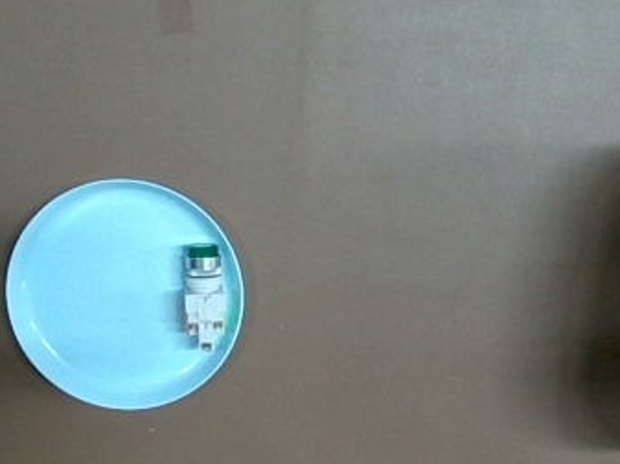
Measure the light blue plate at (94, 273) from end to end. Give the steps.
Actual size ~ 18.6 cm
Edge pixels: (41, 210), (209, 378)
Apparent size = sqrt((209 - 41)**2 + (378 - 210)**2) = 238 px
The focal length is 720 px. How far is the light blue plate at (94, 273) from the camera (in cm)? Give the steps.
Distance = focal length * actual size / apparent size = 720 * 18.6 / 238 = 56.3 cm
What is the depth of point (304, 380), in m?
0.595
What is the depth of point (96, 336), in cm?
57.9
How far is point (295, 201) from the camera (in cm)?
55.6
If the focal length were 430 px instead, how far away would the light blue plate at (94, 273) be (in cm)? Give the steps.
Distance = focal length * actual size / apparent size = 430 * 18.6 / 238 = 33.6 cm
